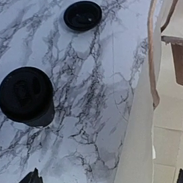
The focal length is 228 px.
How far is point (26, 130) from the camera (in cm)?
40.4
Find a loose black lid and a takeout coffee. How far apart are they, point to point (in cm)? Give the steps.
Loose black lid: pixel (83, 16), depth ≈ 53.5 cm
Takeout coffee: pixel (25, 96), depth ≈ 31.3 cm
Gap in the image plane ≈ 17.4 cm
Depth gap = 53.5 − 31.3 = 22.2 cm
Straight-line distance = √(gap in the image plane² + depth gap²) = √(17.4² + 22.2²) = 28.2 cm
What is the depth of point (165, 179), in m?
0.36
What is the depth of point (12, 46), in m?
0.49
